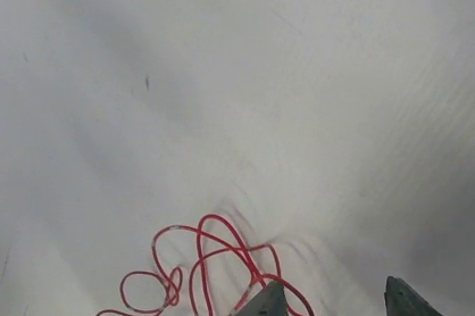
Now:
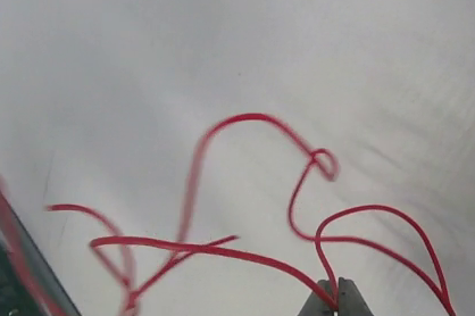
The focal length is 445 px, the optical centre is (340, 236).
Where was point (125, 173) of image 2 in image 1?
[90, 289]
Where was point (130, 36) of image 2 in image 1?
[95, 150]
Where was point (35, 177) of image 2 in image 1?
out of view
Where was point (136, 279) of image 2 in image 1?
out of view
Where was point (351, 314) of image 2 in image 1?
on the gripper
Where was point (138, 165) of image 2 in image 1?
[104, 287]
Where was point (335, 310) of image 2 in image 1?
on the gripper
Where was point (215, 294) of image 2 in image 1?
out of view
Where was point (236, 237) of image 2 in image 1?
out of view
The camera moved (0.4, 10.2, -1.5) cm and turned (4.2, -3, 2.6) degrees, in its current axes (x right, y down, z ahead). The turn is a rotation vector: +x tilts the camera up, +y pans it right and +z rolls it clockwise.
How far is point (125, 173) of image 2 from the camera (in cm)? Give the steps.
In image 1: (90, 289)
Lens distortion: small
Corrected for the turn = (90, 289) rotated by (-4.2, 3, -2.6) degrees = (120, 331)
Shift in y = 331 - 173 = 158 px
Pixels from centre = 331 - 236 = 95 px
Depth = (focal length * move down - pixels from centre * move ahead) / shift = (445 * 10.2 - 95 * (-1.5)) / 158 = (4539 - (-142.5)) / 158 = 4681.5 / 158 = 29.6 cm
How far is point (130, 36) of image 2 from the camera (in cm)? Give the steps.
In image 1: (95, 150)
Lens distortion: small
Corrected for the turn = (95, 150) rotated by (-4.2, 3, -2.6) degrees = (124, 195)
Shift in y = 195 - 36 = 159 px
Pixels from centre = 195 - 236 = -41 px
Depth = (focal length * move down - pixels from centre * move ahead) / shift = (445 * 10.2 - (-41) * (-1.5)) / 159 = (4539 - 61.5) / 159 = 4477.5 / 159 = 28.2 cm
